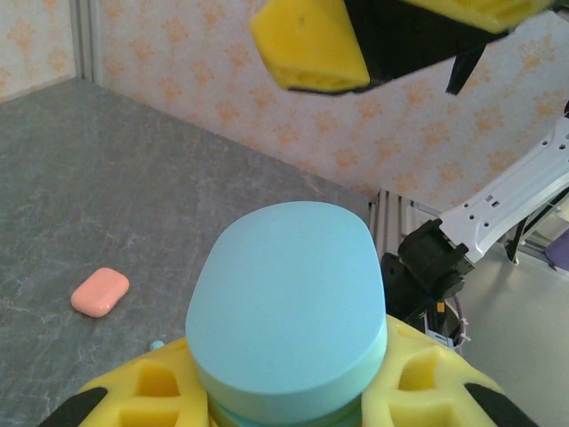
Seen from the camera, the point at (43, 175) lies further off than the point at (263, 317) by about 46.2 centimetres.
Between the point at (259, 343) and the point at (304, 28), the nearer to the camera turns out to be the point at (259, 343).
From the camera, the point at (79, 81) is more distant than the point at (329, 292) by 69.2 centimetres.
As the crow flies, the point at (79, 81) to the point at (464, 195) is 87.2 centimetres.
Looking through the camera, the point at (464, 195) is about 74.8 centimetres away.
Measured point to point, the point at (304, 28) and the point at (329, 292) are 10.9 centimetres apart.
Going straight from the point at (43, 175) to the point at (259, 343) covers 59.2 centimetres.
